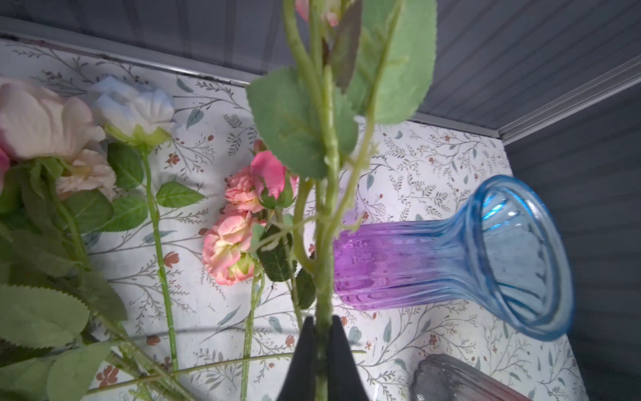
The range from the camera to the spot at pixel <156, 37> is 31.2 centimeters.
Between the spot at pixel <456, 337> and the spot at pixel <246, 37>, the one closer to the camera is the spot at pixel <246, 37>.
The spot at pixel <183, 169> appears at a camera distance of 28.1 centimeters.
Given the spot at pixel <537, 146> and the spot at pixel <221, 329>, the farther one from the lens is the spot at pixel <537, 146>.
Along the camera's viewing axis, the spot at pixel <108, 67> is 27.7 centimeters out.
